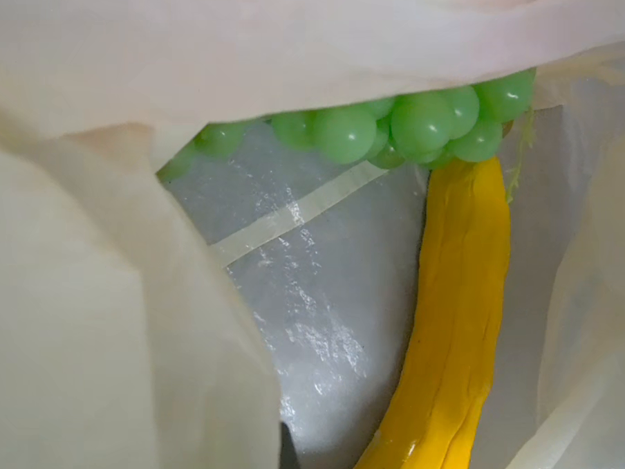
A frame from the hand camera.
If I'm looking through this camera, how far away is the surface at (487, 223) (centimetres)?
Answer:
20 centimetres
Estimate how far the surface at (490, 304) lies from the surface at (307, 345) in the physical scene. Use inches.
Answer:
3 inches
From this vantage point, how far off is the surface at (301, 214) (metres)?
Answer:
0.18 metres
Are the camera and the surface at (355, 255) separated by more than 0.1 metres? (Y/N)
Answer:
Y
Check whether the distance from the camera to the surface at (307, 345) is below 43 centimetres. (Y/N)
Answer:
Y
